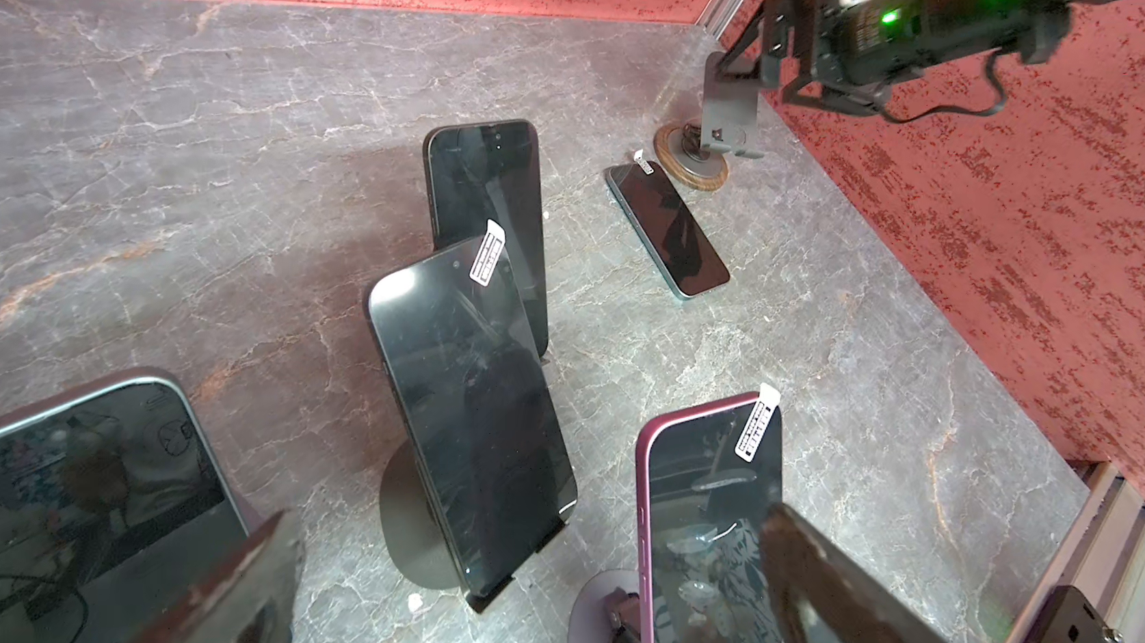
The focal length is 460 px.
From the image, estimate how long the dark phone located at (452,330) really is. Use millimeters.
=> 144
What's the spatial distance between the large phone located at (676,242) and the purple-edged phone located at (708,449), in millimeters?
=> 288
Please estimate the real-world length of the large phone located at (676,242), taking its longest visible dimension. Use millimeters.
=> 144
